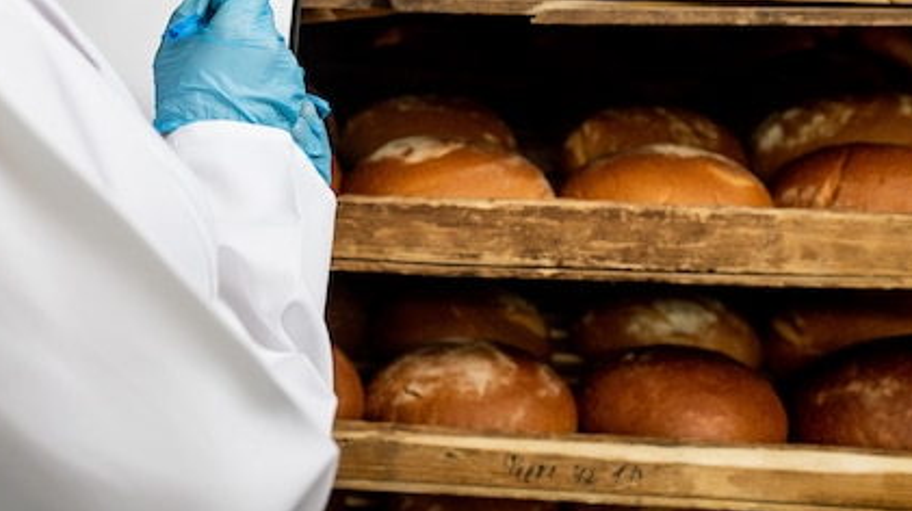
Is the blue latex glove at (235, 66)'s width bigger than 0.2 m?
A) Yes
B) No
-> B
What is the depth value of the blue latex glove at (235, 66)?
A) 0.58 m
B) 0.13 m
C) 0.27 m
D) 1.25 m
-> D
